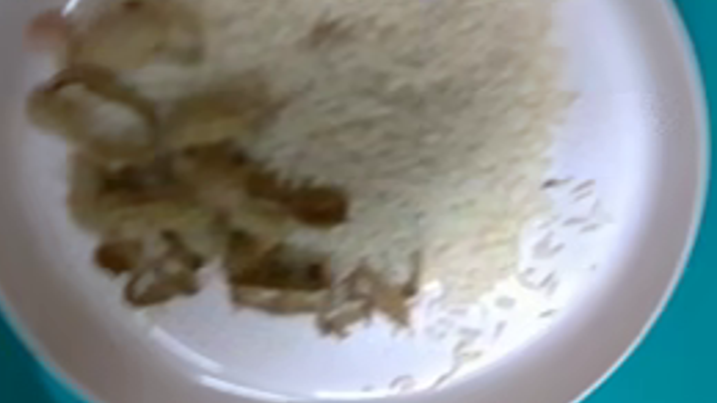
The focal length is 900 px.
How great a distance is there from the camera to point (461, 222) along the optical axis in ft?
0.800

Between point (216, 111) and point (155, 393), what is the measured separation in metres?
0.091

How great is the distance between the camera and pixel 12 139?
0.755 ft

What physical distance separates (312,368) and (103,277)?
0.065 m

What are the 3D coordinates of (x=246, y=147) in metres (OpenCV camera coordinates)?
(-0.026, -0.013, 0.225)

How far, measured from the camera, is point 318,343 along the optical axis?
268 millimetres

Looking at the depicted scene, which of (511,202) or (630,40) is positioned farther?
(511,202)

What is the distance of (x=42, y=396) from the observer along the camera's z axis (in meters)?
0.282

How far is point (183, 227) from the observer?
0.233m

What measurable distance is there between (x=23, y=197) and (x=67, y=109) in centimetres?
2.7

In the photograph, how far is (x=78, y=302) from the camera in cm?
25.3

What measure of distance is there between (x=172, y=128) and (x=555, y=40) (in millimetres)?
97

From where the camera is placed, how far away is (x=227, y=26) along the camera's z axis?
0.717 feet

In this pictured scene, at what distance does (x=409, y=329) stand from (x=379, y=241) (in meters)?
0.037

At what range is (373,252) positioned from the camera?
244 millimetres

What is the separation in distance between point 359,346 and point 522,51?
0.100 m

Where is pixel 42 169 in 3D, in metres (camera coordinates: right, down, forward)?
(-0.076, -0.008, 0.236)

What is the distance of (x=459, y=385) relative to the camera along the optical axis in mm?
273

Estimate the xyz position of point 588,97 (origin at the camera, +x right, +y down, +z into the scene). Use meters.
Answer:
(0.061, -0.027, 0.231)

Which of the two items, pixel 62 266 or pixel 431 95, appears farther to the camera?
pixel 62 266

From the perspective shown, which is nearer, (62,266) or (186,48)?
(186,48)
